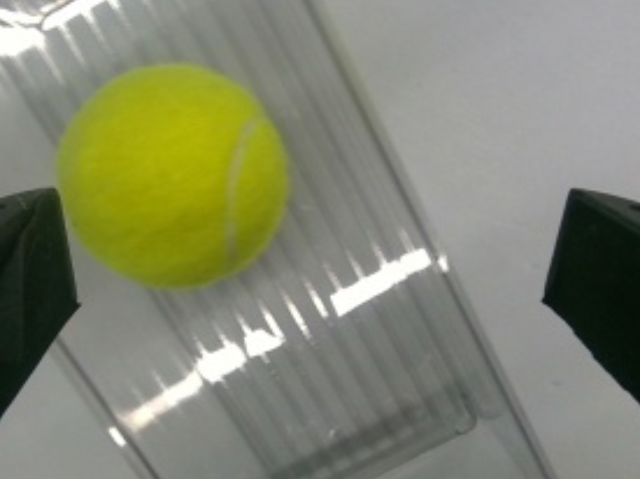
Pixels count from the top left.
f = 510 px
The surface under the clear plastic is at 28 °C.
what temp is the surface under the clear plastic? The surface is at 28 °C.
Which has more distance from the camera: point (292, 394) or the ball at (171, 175)? point (292, 394)
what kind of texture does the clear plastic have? parallel ridges
What's the depth of point (359, 77) in this frame? Answer in cm. Digits only. 19.0
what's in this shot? A yellow-green tennis ball is on a clear ribbed plastic piece over a pale surface, with dark gripper fingers at the left and right edges.
